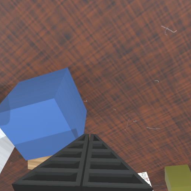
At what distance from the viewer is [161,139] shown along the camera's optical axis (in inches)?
8.38

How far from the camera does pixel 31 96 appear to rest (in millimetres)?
141

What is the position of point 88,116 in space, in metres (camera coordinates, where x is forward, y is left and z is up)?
(0.199, 0.008, -0.023)

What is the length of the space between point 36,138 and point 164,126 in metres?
0.135

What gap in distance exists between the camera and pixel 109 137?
0.214m

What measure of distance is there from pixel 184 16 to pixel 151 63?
0.043 meters

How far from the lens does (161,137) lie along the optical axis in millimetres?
211

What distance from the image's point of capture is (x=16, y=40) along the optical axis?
0.518 ft

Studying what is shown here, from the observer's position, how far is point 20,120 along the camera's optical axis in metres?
0.137

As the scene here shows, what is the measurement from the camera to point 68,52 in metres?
0.162

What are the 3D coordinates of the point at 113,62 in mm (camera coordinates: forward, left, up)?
(165, -16, 29)

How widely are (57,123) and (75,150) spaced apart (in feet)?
0.135

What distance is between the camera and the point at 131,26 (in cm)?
14.7

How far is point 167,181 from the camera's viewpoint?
0.233m

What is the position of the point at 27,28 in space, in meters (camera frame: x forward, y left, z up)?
(0.152, 0.057, 0.056)
